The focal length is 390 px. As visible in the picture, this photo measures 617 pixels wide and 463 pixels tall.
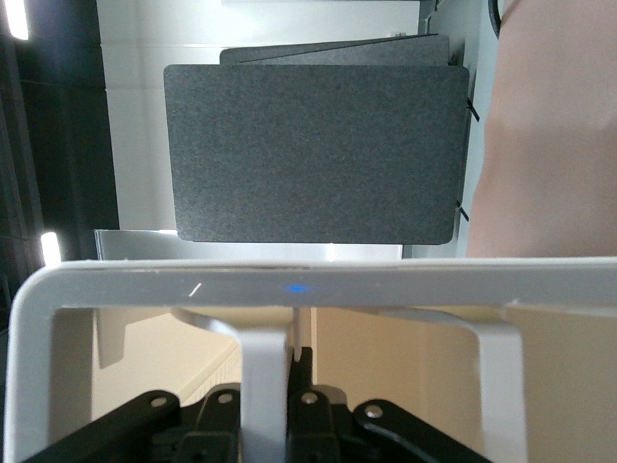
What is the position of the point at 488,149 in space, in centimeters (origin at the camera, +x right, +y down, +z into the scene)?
(22.8, -10.4, 48.8)

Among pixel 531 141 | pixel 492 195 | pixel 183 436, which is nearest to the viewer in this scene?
pixel 183 436

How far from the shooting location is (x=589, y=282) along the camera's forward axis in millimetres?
107

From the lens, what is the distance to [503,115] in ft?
1.47

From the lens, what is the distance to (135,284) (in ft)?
0.35

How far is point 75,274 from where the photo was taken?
0.11 metres

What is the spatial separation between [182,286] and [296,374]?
5.4 cm

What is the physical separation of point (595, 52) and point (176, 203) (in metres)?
2.56

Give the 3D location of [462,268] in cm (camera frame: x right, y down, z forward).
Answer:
(4.2, 1.0, 10.6)

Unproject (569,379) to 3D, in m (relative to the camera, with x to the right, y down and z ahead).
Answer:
(0.116, 0.066, 0.169)

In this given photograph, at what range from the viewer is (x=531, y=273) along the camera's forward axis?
0.11 m

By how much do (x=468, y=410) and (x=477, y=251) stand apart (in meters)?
0.44

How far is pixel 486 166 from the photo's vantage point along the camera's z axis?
49.4 centimetres

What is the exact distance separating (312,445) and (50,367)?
76mm

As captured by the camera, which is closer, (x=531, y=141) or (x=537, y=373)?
(x=537, y=373)

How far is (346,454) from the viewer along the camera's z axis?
0.11 m

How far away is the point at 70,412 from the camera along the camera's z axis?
0.11 metres

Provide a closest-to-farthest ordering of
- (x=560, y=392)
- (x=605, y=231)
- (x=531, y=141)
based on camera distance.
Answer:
(x=560, y=392)
(x=605, y=231)
(x=531, y=141)

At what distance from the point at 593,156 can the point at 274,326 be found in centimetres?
30.8

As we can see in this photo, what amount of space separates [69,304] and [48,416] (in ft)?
0.10

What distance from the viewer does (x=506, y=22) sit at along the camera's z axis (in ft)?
1.47
